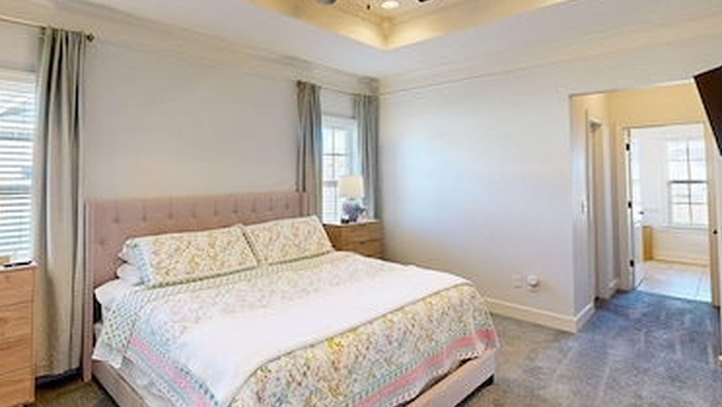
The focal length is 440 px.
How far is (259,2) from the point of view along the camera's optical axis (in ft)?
9.87

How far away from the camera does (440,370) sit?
8.83 feet

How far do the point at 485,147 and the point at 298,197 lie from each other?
79.6 inches

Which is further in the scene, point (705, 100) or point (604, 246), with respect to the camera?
point (604, 246)

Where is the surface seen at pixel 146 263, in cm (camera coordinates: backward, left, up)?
(-292, 145, -39)

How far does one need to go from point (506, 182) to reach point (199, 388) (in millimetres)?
3497

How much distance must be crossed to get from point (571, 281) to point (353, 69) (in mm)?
3061

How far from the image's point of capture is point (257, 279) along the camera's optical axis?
3.18 metres

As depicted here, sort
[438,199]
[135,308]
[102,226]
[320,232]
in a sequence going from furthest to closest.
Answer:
[438,199], [320,232], [102,226], [135,308]

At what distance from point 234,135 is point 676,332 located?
175 inches

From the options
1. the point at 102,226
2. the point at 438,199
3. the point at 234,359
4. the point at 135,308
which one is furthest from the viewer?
the point at 438,199

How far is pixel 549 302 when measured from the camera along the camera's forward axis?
14.3 feet

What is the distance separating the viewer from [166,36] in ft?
11.3

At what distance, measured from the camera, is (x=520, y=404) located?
2.97m

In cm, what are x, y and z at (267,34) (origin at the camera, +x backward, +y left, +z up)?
(-359, 82, 148)

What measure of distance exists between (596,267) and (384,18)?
147 inches

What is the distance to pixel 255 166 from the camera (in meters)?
4.27

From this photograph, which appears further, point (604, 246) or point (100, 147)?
point (604, 246)

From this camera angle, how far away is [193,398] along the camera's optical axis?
1.97m

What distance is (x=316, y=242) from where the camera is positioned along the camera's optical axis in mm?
3963

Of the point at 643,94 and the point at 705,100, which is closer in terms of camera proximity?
the point at 705,100

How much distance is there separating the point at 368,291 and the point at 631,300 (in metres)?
3.94

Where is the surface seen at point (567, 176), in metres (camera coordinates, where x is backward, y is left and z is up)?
(-4.12, -1.88, 0.28)
